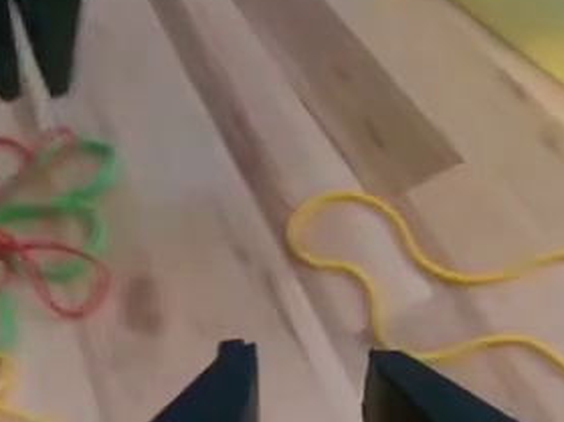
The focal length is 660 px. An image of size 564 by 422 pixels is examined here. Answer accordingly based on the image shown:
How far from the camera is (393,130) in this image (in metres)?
0.30

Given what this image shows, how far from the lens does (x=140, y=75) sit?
1.226 ft

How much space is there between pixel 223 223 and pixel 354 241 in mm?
61

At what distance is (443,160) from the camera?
287 mm

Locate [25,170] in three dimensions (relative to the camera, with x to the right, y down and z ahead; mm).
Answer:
(-137, -21, 347)

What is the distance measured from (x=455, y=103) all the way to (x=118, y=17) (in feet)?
0.73

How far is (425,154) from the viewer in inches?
11.50

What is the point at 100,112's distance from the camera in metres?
0.36

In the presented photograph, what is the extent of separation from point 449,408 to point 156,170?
0.864 ft

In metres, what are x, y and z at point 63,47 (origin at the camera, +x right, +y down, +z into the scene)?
(-0.098, -0.073, 0.296)

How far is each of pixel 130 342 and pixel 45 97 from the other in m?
0.18

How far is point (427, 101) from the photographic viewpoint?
0.31 metres

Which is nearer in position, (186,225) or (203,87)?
(186,225)

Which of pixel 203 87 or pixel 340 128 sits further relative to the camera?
pixel 203 87

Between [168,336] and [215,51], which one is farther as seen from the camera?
[215,51]

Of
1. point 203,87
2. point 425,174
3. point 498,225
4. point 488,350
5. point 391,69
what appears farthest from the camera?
point 203,87

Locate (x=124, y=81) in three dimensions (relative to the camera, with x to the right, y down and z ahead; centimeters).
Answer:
(-8.9, -7.3, 37.3)

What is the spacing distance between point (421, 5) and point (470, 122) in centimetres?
8.8

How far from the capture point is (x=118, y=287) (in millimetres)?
287

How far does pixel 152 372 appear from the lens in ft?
0.84

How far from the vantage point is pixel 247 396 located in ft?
0.27

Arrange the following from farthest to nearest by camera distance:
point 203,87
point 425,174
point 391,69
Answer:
point 203,87 → point 391,69 → point 425,174

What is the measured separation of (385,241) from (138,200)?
0.12m
